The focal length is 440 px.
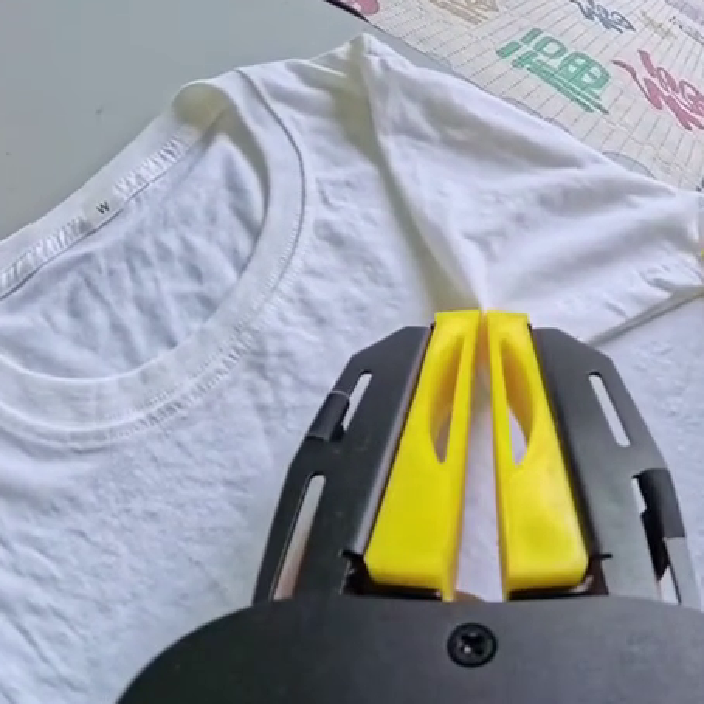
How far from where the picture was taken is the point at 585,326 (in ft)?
0.657

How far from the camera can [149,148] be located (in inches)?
9.02

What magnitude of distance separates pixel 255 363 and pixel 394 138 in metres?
0.150

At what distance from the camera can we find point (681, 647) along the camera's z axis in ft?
0.124

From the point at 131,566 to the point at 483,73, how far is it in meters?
0.393

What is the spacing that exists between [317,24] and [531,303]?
0.285 metres

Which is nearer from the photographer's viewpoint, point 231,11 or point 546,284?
point 546,284

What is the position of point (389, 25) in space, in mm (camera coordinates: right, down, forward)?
(16, -285, 320)

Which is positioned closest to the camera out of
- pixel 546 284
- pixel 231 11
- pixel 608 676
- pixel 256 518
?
pixel 608 676

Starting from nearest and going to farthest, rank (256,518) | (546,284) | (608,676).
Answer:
1. (608,676)
2. (256,518)
3. (546,284)

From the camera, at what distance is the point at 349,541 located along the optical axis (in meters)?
0.070

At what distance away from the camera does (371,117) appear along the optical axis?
0.240 m

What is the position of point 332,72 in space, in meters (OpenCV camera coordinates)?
(-0.022, -0.177, 0.249)

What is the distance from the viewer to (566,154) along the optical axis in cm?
23.2

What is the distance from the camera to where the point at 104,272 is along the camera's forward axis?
201 millimetres

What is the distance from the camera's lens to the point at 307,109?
0.779ft

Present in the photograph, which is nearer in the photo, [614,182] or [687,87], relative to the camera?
[614,182]

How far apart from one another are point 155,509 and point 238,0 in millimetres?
393

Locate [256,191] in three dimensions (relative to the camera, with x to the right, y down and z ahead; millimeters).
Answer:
(-52, -81, 219)

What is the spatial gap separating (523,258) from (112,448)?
0.214 meters

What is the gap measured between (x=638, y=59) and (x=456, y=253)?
0.409 meters

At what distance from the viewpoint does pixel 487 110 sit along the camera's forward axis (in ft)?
0.780

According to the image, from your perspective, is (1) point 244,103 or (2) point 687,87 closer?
(1) point 244,103
